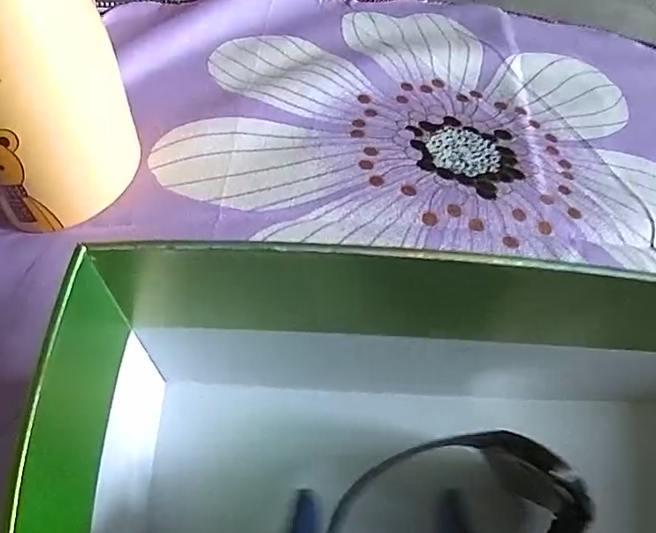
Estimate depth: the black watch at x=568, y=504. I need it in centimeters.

12 cm

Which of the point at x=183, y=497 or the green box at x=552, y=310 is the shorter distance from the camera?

the green box at x=552, y=310

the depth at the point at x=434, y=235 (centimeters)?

20 cm

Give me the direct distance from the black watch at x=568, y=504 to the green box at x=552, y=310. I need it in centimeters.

5 cm

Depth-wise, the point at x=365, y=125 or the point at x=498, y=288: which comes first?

the point at x=498, y=288

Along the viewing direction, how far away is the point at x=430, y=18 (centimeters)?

30 cm

